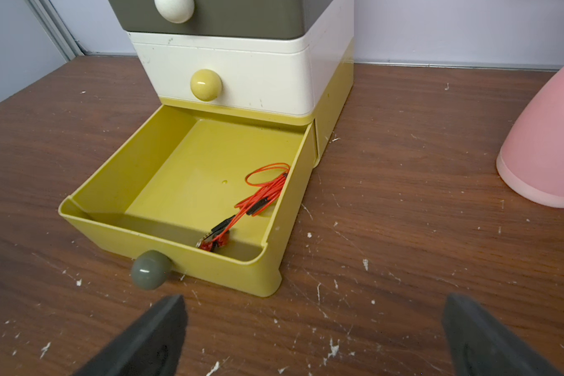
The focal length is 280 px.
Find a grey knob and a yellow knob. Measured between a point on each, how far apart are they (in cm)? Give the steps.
Grey knob: pixel (152, 266), depth ≈ 22.7 cm
Yellow knob: pixel (205, 80), depth ≈ 26.9 cm
Gap across the image ≈ 15.4 cm
Depth gap = 26.9 - 22.7 = 4.2 cm
Straight-line distance = √(gap across the image² + depth gap²) = √(15.4² + 4.2²) = 16.0 cm
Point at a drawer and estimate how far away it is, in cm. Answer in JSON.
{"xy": [166, 188], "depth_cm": 33.1}
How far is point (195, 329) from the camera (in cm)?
22.7
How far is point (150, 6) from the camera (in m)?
0.253
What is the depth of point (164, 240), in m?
0.217
